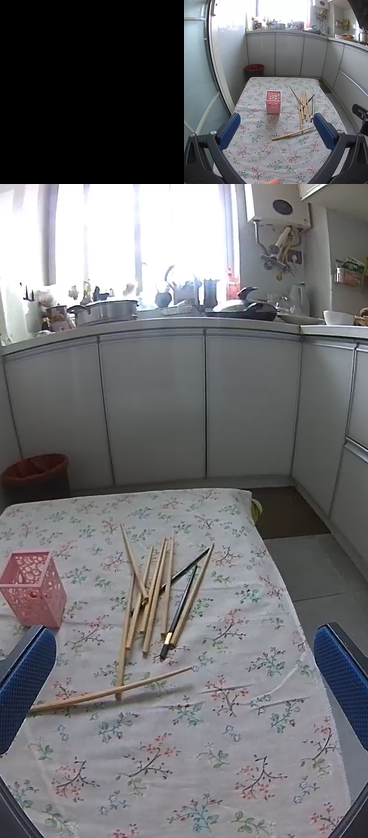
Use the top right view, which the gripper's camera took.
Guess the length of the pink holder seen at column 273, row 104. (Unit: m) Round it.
Roughly 0.12m.
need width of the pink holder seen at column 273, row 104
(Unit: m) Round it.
Roughly 0.07m.
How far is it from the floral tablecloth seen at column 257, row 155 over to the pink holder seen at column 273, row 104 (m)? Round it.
Roughly 0.24m.
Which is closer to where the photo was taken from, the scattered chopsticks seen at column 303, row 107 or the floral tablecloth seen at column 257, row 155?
The floral tablecloth.
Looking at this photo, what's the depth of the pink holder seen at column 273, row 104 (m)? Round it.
Roughly 0.40m.
